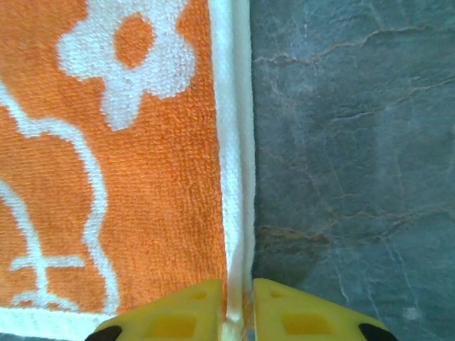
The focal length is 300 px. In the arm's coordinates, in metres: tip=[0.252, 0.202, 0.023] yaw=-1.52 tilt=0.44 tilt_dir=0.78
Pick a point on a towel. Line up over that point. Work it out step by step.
Towel: at (123, 145)
Going straight down, the gripper lands at: (242, 286)
Offset right in the image ≈ -0.042 m
Offset up in the image ≈ 0.046 m
Image right, in the arm's axes = (cos(yaw), sin(yaw)) = (cos(-1.52), sin(-1.52)) = (0.051, -0.999)
Image up, in the arm's axes = (-sin(yaw), cos(yaw)) = (0.999, 0.051)
Move = offset right × image right + offset up × image up = -0.042 × (0.051, -0.999) + 0.046 × (0.999, 0.051) = (0.044, 0.044) m
Target = tip + move = (0.252, 0.202) + (0.044, 0.044) = (0.296, 0.246) m
Distance to move = √(0.044² + 0.044²) = 0.062 m
Already lined up (within 0.02 m)? 0.062 ≥ 0.02, so no
